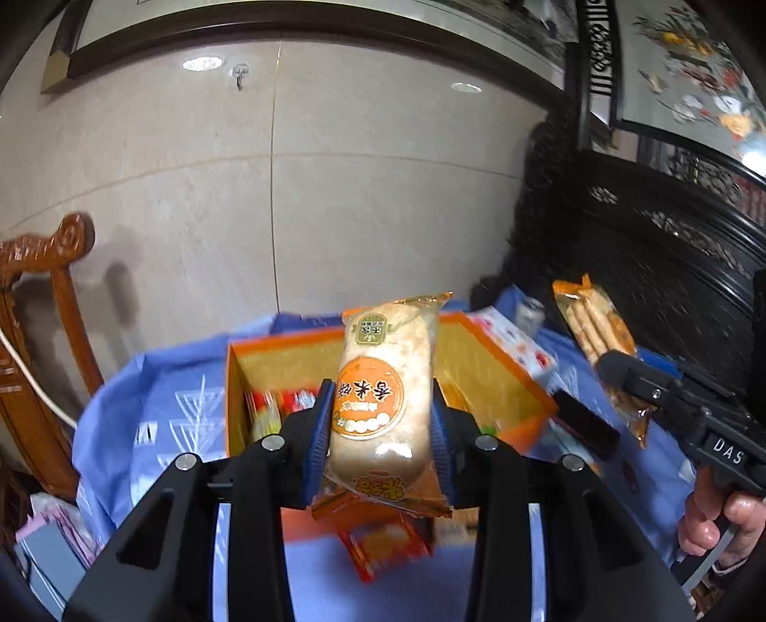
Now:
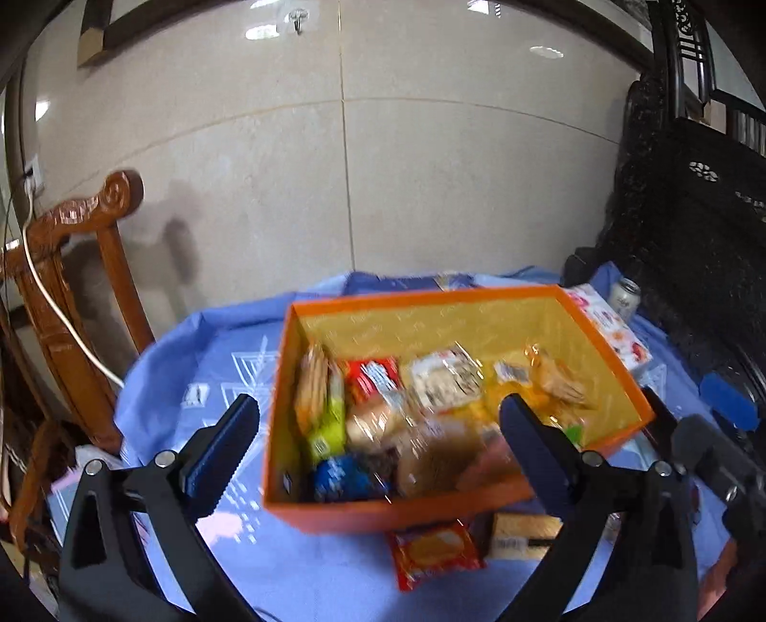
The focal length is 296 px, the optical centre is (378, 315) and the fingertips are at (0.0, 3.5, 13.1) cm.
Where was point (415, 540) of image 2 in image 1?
[366, 537]
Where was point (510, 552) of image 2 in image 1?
[452, 538]
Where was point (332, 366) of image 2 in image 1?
[267, 398]
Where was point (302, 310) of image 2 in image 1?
[239, 349]
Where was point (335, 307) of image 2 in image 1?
[267, 345]
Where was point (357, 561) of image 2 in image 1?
[318, 562]
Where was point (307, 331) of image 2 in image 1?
[244, 368]
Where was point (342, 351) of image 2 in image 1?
[275, 384]
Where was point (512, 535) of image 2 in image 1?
[452, 523]
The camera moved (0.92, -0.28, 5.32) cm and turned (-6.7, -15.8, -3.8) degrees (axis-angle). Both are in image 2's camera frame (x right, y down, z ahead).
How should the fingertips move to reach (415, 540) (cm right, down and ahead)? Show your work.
In image 1: (366, 537)
Lens distortion: large, but it has little effect on this depth
Corrected for the turn = (366, 537) rotated by (6.7, 15.8, 3.8) degrees = (434, 492)
Parallax in y = 492 - 540 = -48 px
Pixels from centre = 492 - 315 = 177 px
Depth = (focal length × move down - pixels from centre × move ahead) / parallax = (296 × (-0.28) - 177 × 5.32) / (-48) = (-82.88 - 941.64) / (-48) = -1024.52 / (-48) = 21.3 cm
Right of the camera ≈ 3.4 cm
Down from the camera ≈ 20.8 cm
Offset = (right, down, depth) - fingertips = (3.4, 20.8, 21.3) - (0.0, 3.5, 13.1) = (3.4, 17.3, 8.2) cm
Between the fingers? no
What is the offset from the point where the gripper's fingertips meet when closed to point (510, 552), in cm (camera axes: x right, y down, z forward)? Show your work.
In image 1: (452, 538)
Lens distortion: too large to triangulate
Depth by eye ≈ 18.1 cm
Right of the camera ≈ 11.9 cm
Down from the camera ≈ 21.5 cm
Offset = (right, down, depth) - fingertips = (11.9, 21.5, 18.1) - (0.0, 3.5, 13.1) = (11.9, 18.0, 5.0) cm
Between the fingers? no
